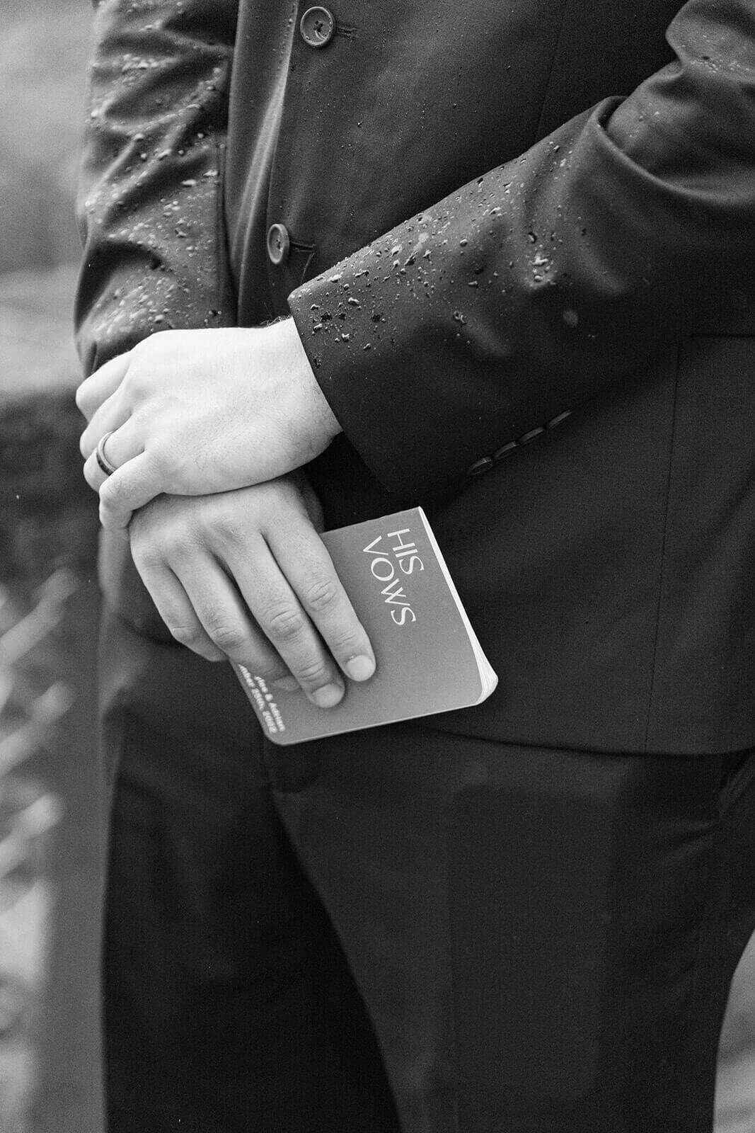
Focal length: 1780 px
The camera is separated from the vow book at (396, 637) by 88.5cm.
